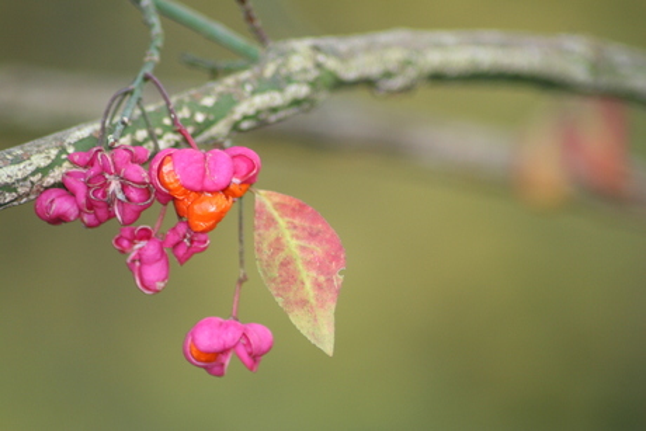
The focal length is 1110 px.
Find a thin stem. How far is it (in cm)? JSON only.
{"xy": [240, 259], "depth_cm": 18.2}
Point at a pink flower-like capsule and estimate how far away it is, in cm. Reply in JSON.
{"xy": [226, 343], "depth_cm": 17.5}
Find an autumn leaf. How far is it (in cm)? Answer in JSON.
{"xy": [299, 263], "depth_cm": 17.4}
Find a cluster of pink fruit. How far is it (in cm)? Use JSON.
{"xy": [150, 246], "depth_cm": 17.0}
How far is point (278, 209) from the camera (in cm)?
17.7
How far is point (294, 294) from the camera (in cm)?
17.2
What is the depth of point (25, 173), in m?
0.176
